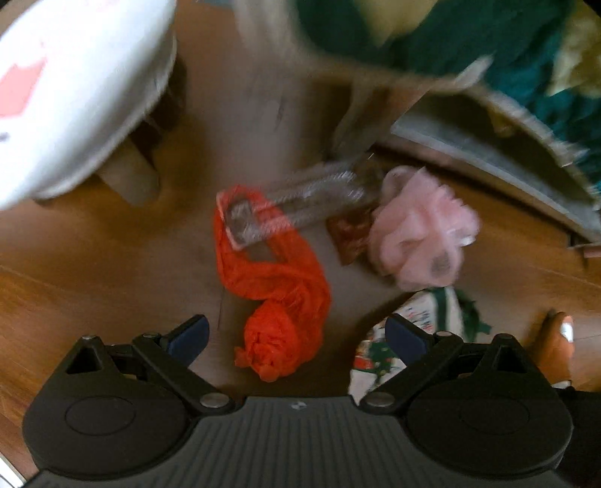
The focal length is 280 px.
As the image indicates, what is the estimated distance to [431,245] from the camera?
24.3 centimetres

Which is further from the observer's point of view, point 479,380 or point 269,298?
point 269,298

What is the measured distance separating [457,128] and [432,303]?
19.9 centimetres

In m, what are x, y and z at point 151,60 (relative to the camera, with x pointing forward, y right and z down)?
(0.144, -0.104, -0.134)

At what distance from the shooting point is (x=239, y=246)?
299mm

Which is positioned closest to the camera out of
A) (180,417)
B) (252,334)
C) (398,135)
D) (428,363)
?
(180,417)

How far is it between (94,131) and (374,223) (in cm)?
25.2

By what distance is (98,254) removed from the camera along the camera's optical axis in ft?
0.917

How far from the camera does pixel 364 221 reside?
29.1cm

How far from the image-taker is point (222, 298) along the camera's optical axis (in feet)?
0.986

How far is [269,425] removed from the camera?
1.97 inches

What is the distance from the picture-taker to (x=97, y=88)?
4.85 inches

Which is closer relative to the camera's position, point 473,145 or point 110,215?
point 473,145

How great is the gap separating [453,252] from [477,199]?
0.195 m

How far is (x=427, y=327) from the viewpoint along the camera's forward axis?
310mm

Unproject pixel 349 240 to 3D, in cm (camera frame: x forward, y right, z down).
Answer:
(30.0, 5.5, -1.1)

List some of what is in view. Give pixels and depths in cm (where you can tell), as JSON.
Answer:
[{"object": "white round stool", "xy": [75, 94]}, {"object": "crumpled orange plastic bag", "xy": [280, 297], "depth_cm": 27.1}, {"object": "clear plastic wrapper", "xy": [293, 205]}, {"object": "wooden floor", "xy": [94, 270], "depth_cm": 27.8}]

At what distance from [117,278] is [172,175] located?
139 mm
